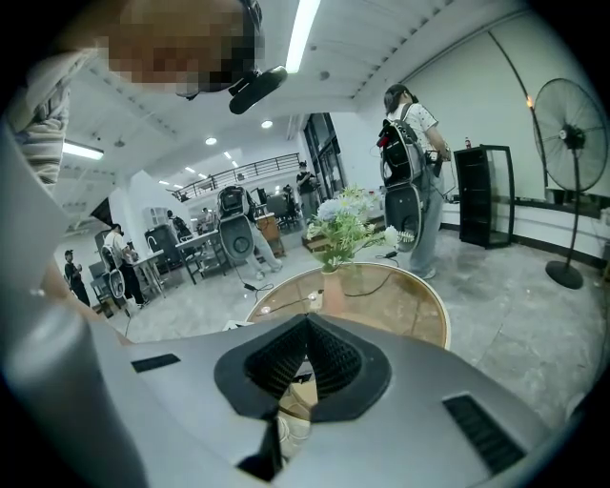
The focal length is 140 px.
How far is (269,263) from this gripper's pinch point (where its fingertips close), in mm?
1890

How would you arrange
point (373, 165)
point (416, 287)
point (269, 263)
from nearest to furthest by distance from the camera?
point (416, 287)
point (269, 263)
point (373, 165)

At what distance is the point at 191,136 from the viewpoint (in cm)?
188.7

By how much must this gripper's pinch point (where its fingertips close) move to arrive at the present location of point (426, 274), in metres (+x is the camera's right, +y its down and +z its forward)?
(1.043, 0.198, 0.915)

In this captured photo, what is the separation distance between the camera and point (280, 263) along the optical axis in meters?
2.01

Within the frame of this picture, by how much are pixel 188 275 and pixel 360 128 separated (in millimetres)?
4960

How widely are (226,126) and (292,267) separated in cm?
281.7

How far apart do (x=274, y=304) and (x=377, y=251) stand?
155.4 cm

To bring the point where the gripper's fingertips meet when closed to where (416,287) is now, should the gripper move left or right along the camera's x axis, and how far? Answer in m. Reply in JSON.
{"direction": "right", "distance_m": 0.375}

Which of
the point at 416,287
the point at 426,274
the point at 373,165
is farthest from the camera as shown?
the point at 373,165

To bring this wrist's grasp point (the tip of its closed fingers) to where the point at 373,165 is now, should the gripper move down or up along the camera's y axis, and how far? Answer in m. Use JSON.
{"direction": "up", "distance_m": 1.833}

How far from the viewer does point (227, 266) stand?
8.294 ft

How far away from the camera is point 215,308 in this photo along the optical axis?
1.36m

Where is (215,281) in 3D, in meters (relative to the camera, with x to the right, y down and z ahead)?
(-1.472, 0.597, 2.091)

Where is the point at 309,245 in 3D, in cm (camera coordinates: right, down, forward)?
(5.0, 0.8, 240.3)

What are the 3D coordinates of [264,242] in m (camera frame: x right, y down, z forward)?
(-0.544, -0.031, 1.834)

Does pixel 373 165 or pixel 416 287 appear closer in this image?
pixel 416 287

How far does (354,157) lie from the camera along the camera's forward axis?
331.9 centimetres

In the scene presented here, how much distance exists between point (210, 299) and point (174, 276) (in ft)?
5.80

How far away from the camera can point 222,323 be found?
43.46 inches

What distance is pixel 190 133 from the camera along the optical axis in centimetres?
184.7

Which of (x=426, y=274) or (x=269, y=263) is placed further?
(x=269, y=263)

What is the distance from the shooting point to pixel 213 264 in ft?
7.80

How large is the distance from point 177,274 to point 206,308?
6.135 feet

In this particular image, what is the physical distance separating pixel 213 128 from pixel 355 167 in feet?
11.01

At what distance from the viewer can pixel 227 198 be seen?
136.1cm
